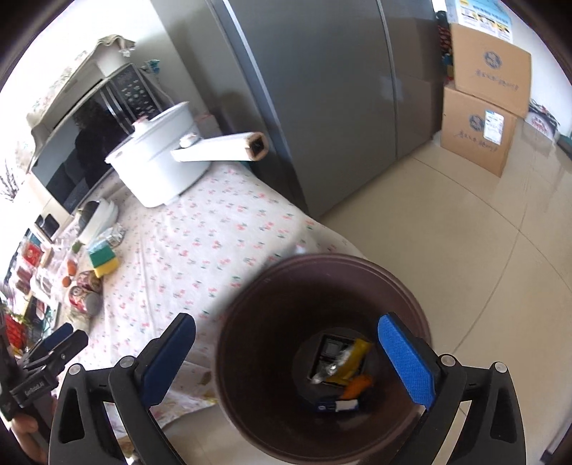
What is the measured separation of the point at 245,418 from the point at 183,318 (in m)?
0.198

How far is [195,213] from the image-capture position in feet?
1.254

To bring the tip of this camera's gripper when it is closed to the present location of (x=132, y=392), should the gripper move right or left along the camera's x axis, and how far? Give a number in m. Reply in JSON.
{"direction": "left", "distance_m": 0.049}

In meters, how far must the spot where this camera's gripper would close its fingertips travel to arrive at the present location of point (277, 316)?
0.213

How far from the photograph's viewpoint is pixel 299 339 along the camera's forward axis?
429mm

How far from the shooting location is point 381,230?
595 millimetres

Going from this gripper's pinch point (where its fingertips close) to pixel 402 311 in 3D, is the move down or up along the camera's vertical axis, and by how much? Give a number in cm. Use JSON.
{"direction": "down", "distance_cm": 3.4}

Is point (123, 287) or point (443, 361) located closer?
point (443, 361)

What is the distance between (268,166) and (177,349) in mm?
589

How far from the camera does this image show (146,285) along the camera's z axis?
30.6cm

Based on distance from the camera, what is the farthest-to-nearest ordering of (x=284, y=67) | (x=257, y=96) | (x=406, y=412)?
(x=257, y=96) > (x=284, y=67) > (x=406, y=412)

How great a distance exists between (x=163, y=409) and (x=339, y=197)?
27.22 inches

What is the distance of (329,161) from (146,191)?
17.42 inches

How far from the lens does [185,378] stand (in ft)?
0.965

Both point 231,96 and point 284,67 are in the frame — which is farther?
point 231,96

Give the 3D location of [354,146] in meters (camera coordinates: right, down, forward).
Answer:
(0.182, -0.284, 0.527)

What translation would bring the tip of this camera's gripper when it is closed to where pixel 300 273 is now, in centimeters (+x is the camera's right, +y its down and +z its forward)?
(1.7, -0.8, 16.8)

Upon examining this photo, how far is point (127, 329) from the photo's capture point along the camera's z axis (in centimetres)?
26.1

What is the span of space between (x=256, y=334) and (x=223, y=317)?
0.071m

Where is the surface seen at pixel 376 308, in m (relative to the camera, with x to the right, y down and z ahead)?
(0.129, 0.082, 0.294)

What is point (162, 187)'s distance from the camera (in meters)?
0.404

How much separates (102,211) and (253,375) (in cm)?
58.1

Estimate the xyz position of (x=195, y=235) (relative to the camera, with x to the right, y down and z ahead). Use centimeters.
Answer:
(-15.3, -2.8, 34.2)

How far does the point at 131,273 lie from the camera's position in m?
0.341

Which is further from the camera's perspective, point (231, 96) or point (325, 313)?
point (231, 96)

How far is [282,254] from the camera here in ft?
0.914

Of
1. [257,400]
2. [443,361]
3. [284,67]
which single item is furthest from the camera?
[284,67]
